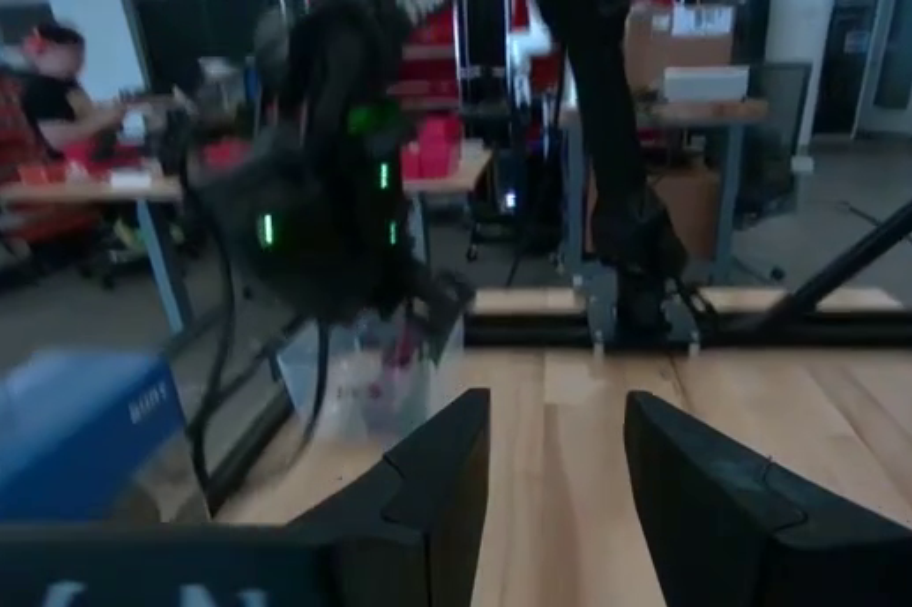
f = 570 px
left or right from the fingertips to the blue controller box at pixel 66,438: left
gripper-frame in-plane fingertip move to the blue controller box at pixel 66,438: left: 7.3 in; down: 2.4 in
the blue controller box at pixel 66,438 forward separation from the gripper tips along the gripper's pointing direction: 3.7 in
